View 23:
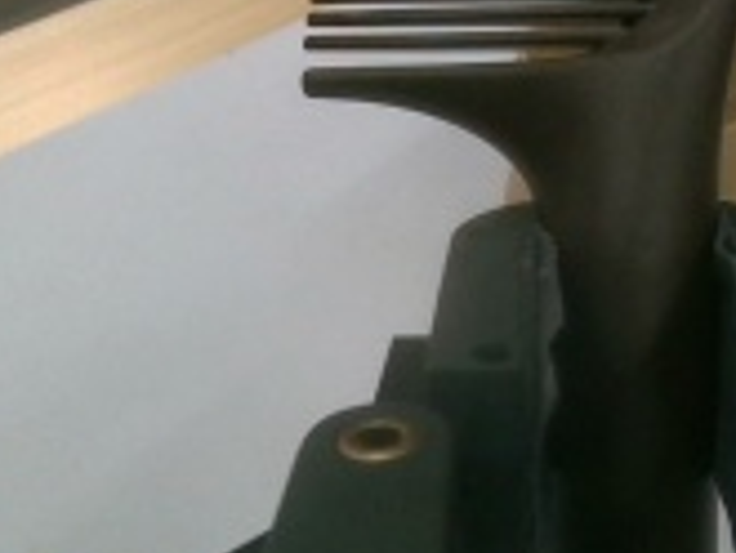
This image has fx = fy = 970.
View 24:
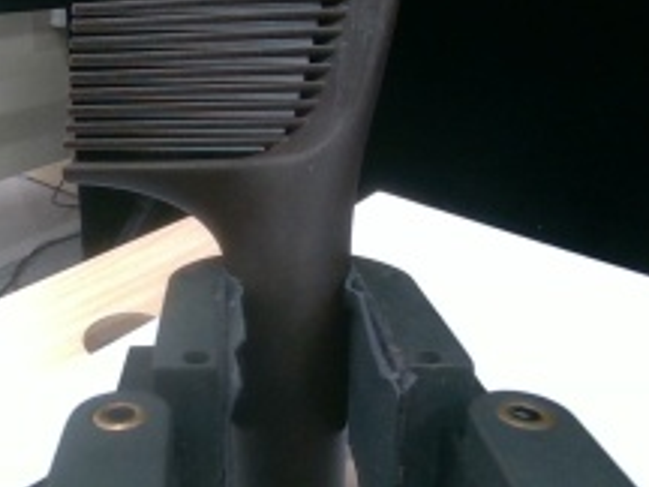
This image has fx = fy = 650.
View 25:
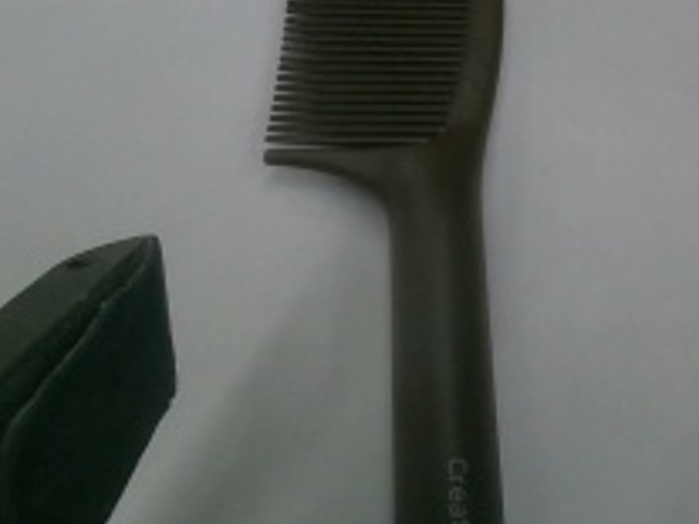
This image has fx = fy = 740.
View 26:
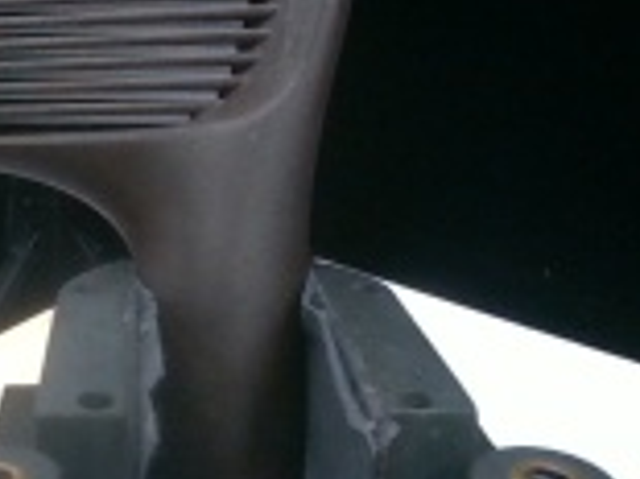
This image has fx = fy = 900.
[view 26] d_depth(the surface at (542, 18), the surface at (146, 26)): 532 millimetres.
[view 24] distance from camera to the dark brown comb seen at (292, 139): 94 millimetres.
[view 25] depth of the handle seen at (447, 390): 134 millimetres.
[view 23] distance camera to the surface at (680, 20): 80 millimetres.
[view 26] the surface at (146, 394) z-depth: 85 millimetres.
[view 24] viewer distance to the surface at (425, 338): 86 millimetres.
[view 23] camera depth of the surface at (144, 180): 320 millimetres.
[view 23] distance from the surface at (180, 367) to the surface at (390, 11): 192 millimetres.
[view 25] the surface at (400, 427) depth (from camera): 135 millimetres.
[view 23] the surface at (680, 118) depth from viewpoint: 81 millimetres.
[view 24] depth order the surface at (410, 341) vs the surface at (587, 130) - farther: The surface at (587, 130).
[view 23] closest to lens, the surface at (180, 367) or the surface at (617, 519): The surface at (617, 519).
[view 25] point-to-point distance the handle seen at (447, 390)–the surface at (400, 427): 11 millimetres.
